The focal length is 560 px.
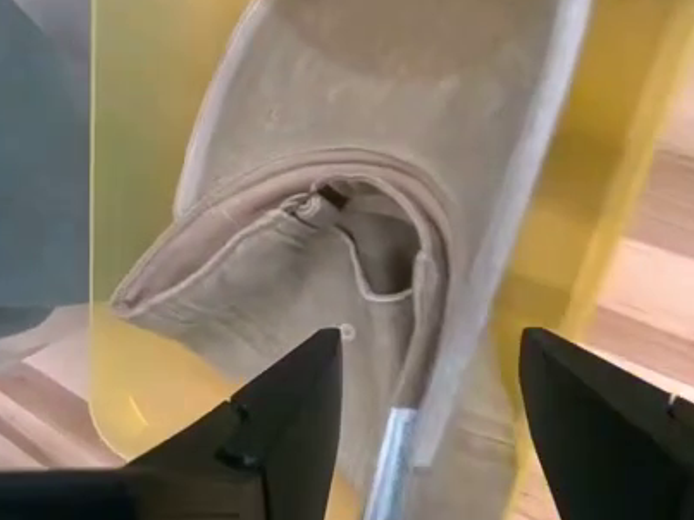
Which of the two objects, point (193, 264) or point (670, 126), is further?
point (193, 264)

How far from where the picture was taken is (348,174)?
8.01 inches

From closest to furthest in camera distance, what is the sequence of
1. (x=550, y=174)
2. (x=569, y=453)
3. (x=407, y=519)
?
(x=569, y=453) < (x=407, y=519) < (x=550, y=174)

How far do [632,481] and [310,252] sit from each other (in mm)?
159

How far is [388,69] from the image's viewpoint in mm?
201

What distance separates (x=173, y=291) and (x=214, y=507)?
0.18 m

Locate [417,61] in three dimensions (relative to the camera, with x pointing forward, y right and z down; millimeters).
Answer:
(194, 25, -70)

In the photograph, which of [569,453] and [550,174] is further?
[550,174]

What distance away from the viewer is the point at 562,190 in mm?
193

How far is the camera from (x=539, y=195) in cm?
19.8

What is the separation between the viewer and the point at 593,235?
19.2 centimetres

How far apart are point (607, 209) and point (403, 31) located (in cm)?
9.5

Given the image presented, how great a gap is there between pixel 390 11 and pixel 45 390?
0.36 meters

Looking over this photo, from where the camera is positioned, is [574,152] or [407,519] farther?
[574,152]

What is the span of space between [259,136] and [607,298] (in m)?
0.14

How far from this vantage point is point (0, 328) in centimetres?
23.9

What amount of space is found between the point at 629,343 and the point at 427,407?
0.10 metres

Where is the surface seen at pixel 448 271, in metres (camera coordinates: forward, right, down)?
(0.159, 0.029, 0.003)

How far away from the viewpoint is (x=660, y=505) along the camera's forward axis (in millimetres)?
60

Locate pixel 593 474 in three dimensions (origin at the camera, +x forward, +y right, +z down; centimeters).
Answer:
(7.5, 3.4, 3.0)

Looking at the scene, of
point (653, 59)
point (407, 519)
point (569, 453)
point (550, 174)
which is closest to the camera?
point (569, 453)

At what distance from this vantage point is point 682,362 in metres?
0.19

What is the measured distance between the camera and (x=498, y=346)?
0.22m
